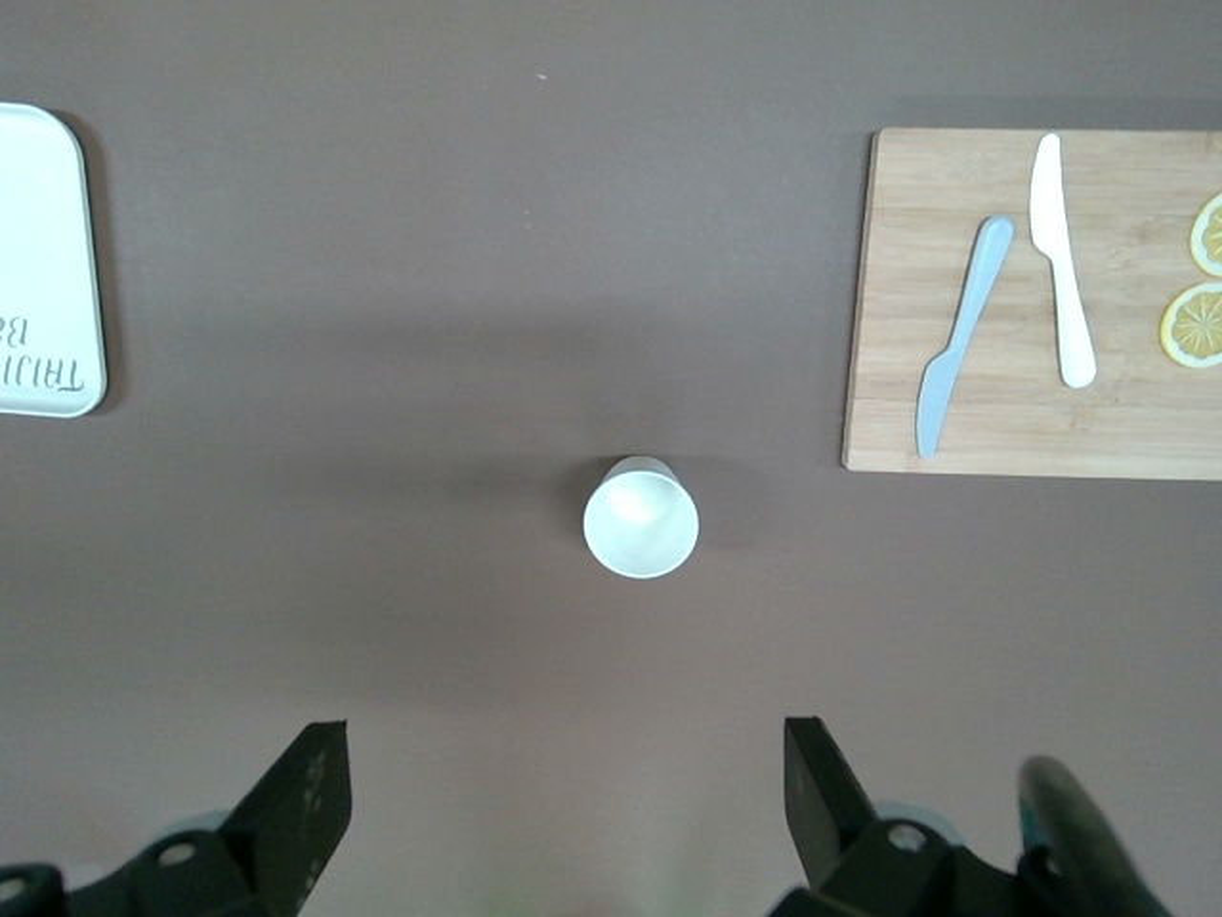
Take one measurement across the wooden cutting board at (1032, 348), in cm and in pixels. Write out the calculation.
Actual span ≈ 24.0 cm
Edges: (1030, 473), (1037, 130)
Span in the image = √((1037 - 1030)² + (473 - 130)²) = 343 px
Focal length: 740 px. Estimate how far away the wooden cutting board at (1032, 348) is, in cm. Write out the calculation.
Depth = focal length · actual span / span in the image = 740 · 24.0 / 343 = 51.8 cm
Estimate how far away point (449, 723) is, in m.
0.628
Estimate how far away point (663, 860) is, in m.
0.657
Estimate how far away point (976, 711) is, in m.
0.610
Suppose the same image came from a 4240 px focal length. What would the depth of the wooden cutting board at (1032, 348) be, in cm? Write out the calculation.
Depth = focal length · actual span / span in the image = 4240 · 24.0 / 343 = 296.7 cm
